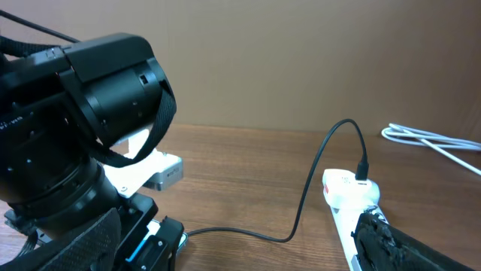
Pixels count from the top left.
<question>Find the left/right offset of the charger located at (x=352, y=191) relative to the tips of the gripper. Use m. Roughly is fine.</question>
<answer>Looks like 0.15 m to the right.</answer>
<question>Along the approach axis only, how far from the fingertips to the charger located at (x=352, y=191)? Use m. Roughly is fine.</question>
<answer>It's 0.19 m.</answer>
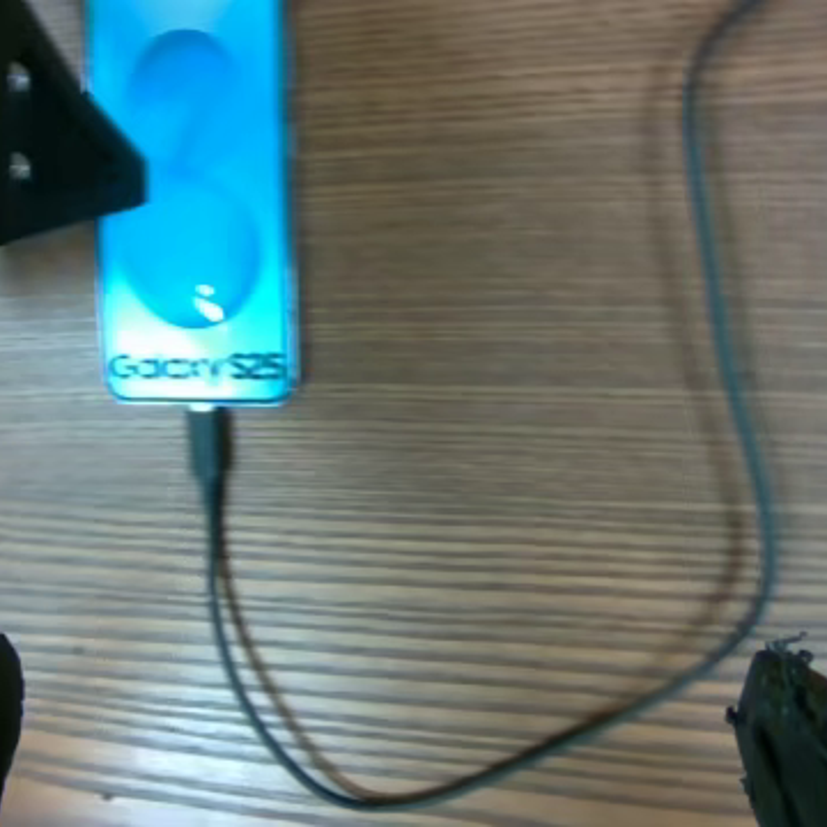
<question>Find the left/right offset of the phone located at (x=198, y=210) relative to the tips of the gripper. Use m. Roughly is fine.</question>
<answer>Looks like 0.06 m to the left.</answer>
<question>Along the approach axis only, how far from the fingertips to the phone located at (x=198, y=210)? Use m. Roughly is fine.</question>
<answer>It's 0.18 m.</answer>
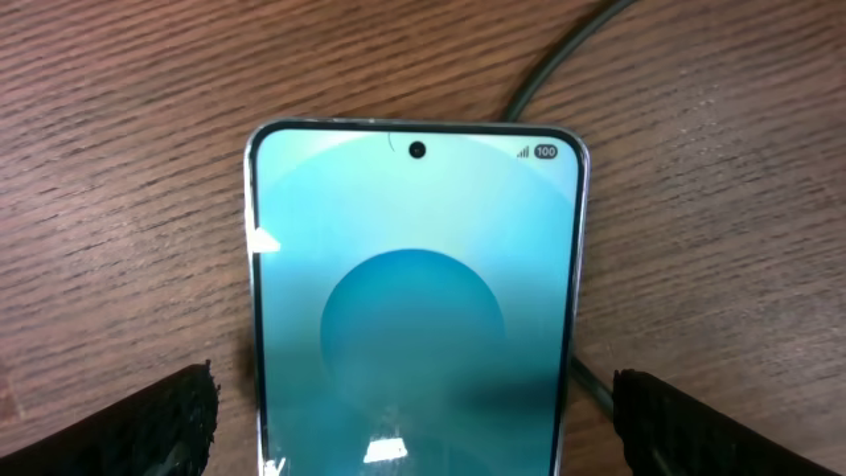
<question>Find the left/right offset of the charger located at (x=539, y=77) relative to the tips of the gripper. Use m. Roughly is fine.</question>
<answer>Looks like 0.03 m to the right.</answer>
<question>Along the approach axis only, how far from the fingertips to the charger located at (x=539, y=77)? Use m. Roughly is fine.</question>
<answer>It's 0.03 m.</answer>
